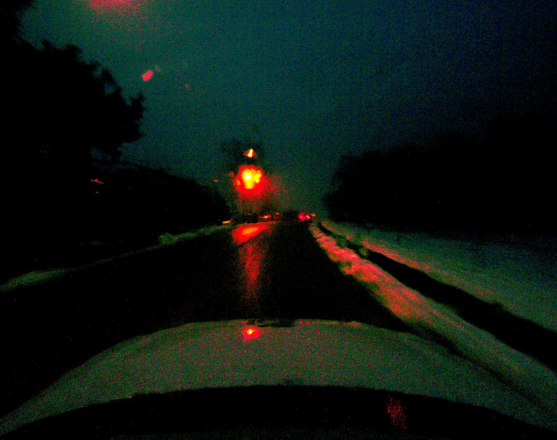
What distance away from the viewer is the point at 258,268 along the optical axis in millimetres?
7750

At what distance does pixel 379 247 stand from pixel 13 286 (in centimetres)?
959

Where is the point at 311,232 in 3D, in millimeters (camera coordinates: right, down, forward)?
(2189, 816, 19593)

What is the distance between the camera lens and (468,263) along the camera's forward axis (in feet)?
22.6

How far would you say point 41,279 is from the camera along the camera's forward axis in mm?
6261

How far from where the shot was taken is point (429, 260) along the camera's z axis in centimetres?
714

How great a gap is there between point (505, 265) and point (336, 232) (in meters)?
11.6

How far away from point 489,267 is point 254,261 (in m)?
5.58

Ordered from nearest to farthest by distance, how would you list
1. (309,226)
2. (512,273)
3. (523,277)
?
1. (523,277)
2. (512,273)
3. (309,226)

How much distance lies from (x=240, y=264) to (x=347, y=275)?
2998mm

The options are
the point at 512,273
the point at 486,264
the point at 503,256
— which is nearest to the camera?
the point at 512,273

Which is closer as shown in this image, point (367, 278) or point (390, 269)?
point (367, 278)

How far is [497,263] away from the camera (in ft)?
25.1

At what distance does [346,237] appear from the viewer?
14960mm

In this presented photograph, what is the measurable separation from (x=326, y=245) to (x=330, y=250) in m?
1.58

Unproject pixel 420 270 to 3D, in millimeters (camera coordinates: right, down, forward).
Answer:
(3127, 1095, 6679)

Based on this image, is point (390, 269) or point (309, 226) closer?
point (390, 269)

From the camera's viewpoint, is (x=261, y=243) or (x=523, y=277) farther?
(x=261, y=243)

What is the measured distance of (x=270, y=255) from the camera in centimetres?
976

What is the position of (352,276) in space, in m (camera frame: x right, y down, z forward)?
(1.64, 1.24, 6.62)

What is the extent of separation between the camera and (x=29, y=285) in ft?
19.4

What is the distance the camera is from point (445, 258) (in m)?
7.54

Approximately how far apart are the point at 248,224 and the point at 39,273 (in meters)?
30.8
